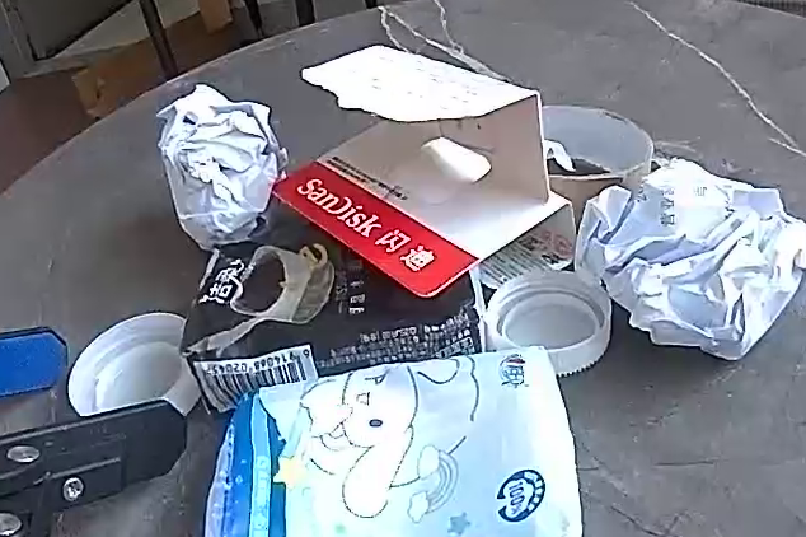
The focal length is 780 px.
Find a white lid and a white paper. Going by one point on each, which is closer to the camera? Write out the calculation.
White lid: pixel (542, 309), depth ≈ 19.8 cm
White paper: pixel (704, 257), depth ≈ 17.0 cm
Compare the depths: 17.0 < 19.8
Closer: white paper
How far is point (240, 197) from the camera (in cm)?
22.0
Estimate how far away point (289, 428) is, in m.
0.168
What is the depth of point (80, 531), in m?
0.175
